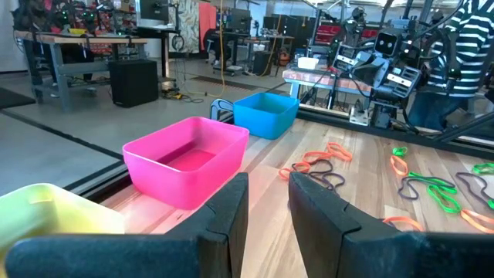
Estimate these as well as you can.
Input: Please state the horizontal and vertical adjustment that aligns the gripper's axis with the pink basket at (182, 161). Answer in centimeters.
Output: 13.2 centimeters left / 13.3 centimeters down
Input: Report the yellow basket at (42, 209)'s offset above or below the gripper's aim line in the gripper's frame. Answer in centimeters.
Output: 9.5 centimeters down
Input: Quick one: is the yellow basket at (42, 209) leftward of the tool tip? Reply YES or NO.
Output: YES
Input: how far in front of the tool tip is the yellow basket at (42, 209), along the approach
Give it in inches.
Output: 4.5 inches
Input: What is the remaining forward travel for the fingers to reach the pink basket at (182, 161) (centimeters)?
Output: 31.9 centimeters
